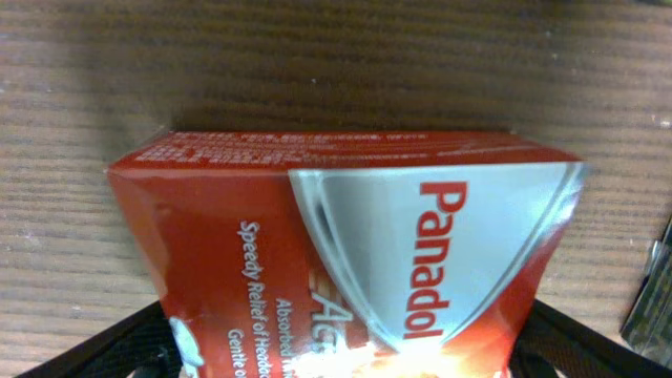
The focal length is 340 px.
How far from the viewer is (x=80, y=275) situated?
0.104m

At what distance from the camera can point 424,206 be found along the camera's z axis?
62 mm

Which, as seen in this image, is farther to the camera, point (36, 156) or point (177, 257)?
point (36, 156)

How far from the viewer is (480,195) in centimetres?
6.2

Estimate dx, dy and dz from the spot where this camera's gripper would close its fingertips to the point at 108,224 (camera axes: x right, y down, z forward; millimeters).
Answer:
(-65, -24, 2)

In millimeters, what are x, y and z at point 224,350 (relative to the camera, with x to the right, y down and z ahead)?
(-24, 33, 70)

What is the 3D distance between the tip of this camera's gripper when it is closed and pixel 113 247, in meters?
0.068

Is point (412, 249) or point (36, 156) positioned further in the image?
point (36, 156)

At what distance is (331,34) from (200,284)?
2.41 inches

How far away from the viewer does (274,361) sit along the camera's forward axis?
0.236ft

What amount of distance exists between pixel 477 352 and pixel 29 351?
0.145 m

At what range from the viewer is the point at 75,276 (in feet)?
0.343

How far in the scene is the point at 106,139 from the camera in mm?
87

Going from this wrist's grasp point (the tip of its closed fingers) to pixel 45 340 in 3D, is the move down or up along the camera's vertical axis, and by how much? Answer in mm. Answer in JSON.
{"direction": "down", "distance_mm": 18}

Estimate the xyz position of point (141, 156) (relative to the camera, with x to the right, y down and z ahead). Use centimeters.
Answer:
(-3.8, -0.6, 6.5)

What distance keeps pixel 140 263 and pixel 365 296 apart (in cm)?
7.5

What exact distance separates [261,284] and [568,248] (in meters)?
0.096

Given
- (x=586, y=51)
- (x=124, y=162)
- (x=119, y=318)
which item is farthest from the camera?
(x=119, y=318)

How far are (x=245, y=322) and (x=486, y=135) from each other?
7.1 centimetres

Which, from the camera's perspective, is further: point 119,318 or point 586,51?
point 119,318

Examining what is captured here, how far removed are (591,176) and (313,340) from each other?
8.9 cm

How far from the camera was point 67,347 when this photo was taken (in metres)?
0.117

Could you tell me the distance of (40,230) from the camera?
3.84 inches

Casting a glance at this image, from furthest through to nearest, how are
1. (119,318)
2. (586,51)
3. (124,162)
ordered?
(119,318) > (586,51) > (124,162)

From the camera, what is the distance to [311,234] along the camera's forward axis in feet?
0.204

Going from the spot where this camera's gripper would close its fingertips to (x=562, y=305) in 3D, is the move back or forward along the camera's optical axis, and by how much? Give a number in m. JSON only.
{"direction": "forward", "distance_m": 0.020}

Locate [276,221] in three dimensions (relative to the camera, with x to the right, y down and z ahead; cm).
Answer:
(-1.1, 0.6, 6.1)
